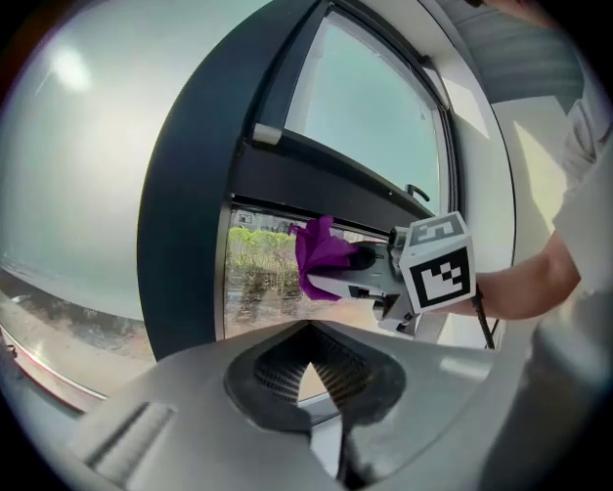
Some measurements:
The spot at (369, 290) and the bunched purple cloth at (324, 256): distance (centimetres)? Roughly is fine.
About 7 centimetres apart.
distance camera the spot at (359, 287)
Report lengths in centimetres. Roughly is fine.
16 centimetres from the camera.
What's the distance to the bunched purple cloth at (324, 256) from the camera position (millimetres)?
Estimated at 177 millimetres.
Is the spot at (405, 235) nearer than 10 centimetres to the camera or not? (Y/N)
N
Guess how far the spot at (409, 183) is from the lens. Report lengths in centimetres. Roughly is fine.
It's about 39 centimetres away.
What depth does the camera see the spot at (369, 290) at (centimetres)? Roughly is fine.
The spot at (369, 290) sits about 16 centimetres away.
